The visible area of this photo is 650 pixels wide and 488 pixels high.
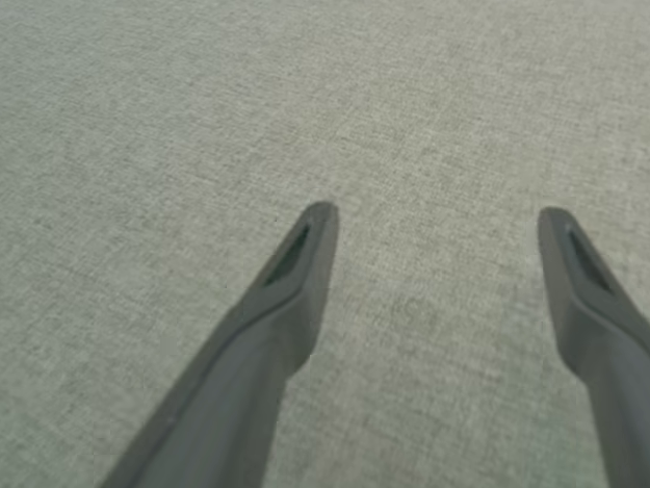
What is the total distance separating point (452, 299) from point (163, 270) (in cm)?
7.7

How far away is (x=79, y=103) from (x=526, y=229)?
0.17 metres

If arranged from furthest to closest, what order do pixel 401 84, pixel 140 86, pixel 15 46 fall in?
pixel 15 46
pixel 140 86
pixel 401 84

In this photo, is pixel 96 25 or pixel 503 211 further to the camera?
pixel 96 25

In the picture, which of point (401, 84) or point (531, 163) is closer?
point (531, 163)

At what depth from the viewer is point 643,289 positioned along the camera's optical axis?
114 mm

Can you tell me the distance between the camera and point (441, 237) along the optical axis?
136mm

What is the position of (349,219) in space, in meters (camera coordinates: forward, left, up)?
(0.146, -0.007, 0.007)

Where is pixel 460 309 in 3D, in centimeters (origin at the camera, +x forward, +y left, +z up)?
(12.2, -3.2, -1.6)

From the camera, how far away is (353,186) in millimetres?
153

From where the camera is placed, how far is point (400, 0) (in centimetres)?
22.4

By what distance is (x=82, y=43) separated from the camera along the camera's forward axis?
0.23m

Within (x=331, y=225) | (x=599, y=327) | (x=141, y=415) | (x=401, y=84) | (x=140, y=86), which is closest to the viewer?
(x=599, y=327)

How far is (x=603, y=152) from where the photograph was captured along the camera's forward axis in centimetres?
14.3

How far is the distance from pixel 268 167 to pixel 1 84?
12.9 centimetres

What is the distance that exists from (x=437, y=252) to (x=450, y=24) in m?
0.12

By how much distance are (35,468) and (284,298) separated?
7.7 centimetres

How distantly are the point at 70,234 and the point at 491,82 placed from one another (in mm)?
141

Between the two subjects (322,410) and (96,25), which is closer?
(322,410)

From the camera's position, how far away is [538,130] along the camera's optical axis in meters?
0.15

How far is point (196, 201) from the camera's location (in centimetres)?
16.1

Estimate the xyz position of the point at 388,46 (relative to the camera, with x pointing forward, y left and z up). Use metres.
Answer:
(0.198, -0.024, 0.079)

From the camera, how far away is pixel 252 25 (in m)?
0.22
